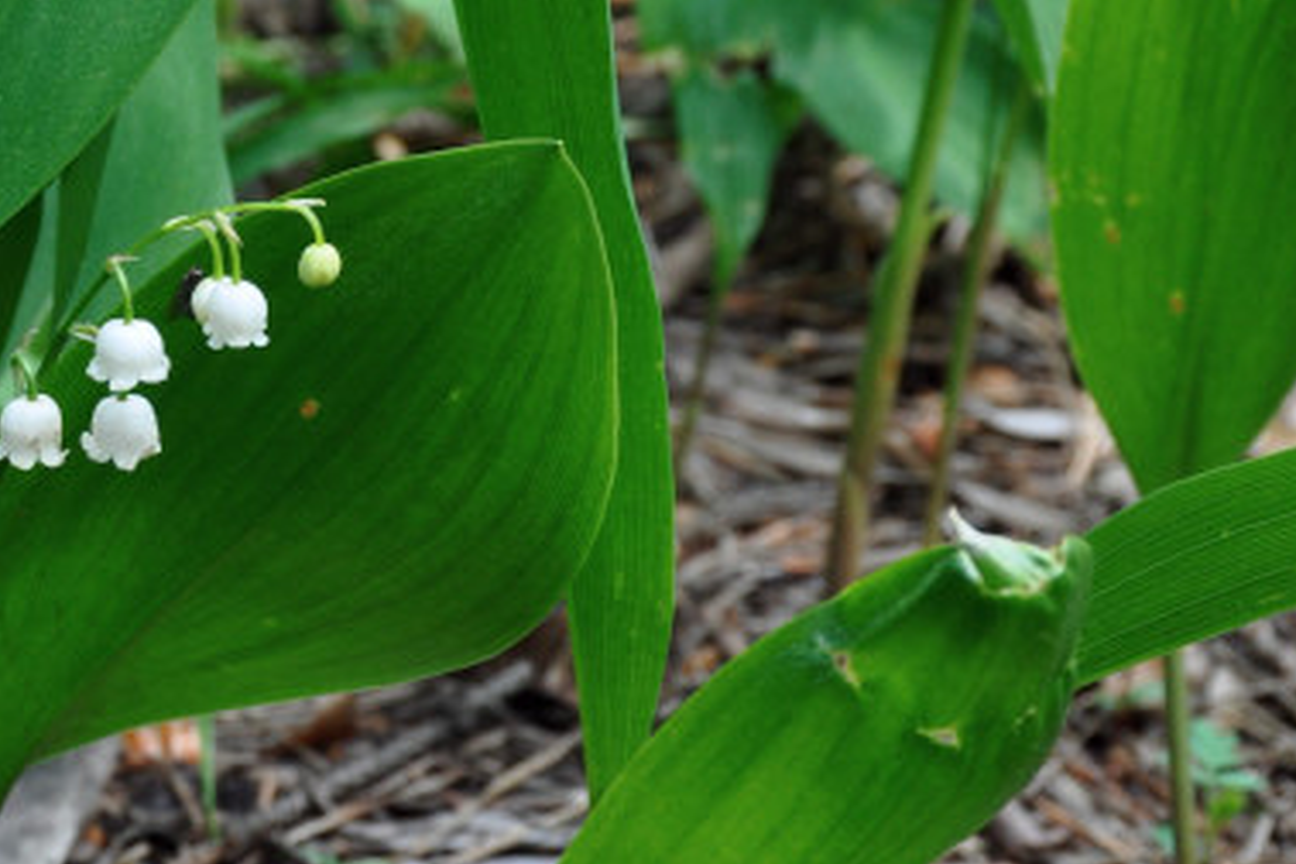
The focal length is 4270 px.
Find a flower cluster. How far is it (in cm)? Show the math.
Location: (149, 354)
Edges: (8, 468), (317, 217)
Apparent size = √((317 − 8)² + (468 − 217)²) = 398 px
Real size ≈ 4.0 cm
Distance from the camera = focal length × real size / apparent size = 4270 × 4.0 / 398 = 42.9 cm
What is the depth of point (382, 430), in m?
0.440
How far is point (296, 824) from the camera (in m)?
0.632
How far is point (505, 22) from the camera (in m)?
0.450
